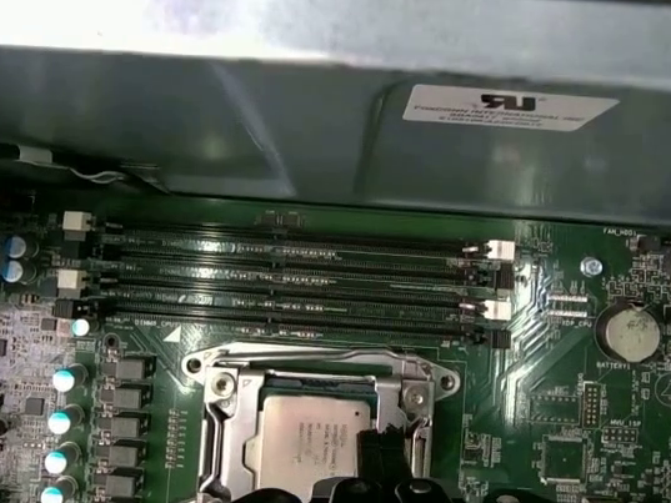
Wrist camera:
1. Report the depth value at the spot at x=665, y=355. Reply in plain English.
Measured from the camera, the spot at x=665, y=355 is 7.3 in away.
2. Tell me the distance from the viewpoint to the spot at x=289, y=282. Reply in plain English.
Relative to the camera, the spot at x=289, y=282 sits at a depth of 7.3 in.
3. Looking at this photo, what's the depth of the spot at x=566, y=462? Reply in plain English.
The camera is separated from the spot at x=566, y=462 by 7.2 in.
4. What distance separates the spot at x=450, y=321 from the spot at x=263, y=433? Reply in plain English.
A straight line from the spot at x=450, y=321 to the spot at x=263, y=433 would be 3.1 in long.
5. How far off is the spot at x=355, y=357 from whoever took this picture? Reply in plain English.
The spot at x=355, y=357 lies at roughly 7.2 in from the camera.
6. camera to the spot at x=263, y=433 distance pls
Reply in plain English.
In camera coordinates, the spot at x=263, y=433 has a depth of 7.0 in.
